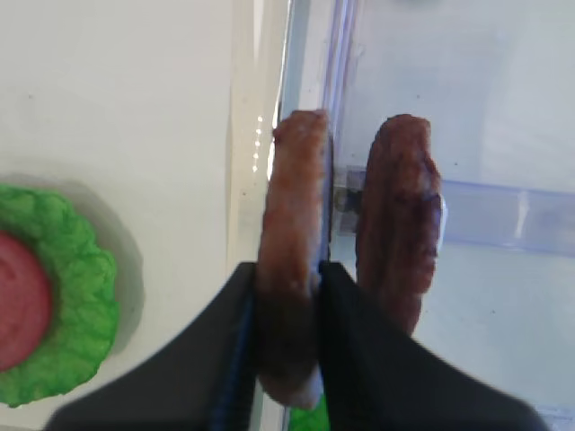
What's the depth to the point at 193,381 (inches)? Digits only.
2.5

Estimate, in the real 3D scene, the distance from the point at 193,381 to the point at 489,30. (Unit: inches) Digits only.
8.5

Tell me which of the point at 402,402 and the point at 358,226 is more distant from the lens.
point at 358,226

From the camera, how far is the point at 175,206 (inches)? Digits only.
9.3

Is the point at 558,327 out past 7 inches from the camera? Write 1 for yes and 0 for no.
1

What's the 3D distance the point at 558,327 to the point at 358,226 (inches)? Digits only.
5.3

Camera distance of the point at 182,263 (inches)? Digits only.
9.5

